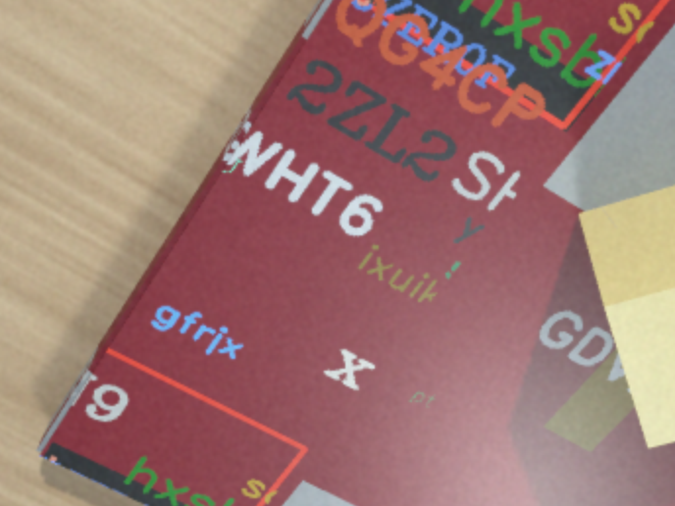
**Which one is deeper in the image, point (x=442, y=430) or point (x=538, y=77)?**
That would be point (x=442, y=430).

**Which one is deeper in the image, point (x=648, y=352) or point (x=530, y=355)?**
Point (x=530, y=355) is deeper.

**How far off is the book @ (x=460, y=167) from whoever took this picture? Use cm.**
Estimated at 18.6 cm.

**The book @ (x=460, y=167) and point (x=134, y=61): distance? Use cm.**
Just about 6.0 cm.

**Point (x=399, y=101): less than 9 cm from camera? (yes/no)**
no

**what is distance of point (x=605, y=352) to the camera
Use cm.**
Somewhere near 20.4 cm.

**Let me know the depth of point (x=134, y=61). Use cm.**
It's 19.0 cm away.

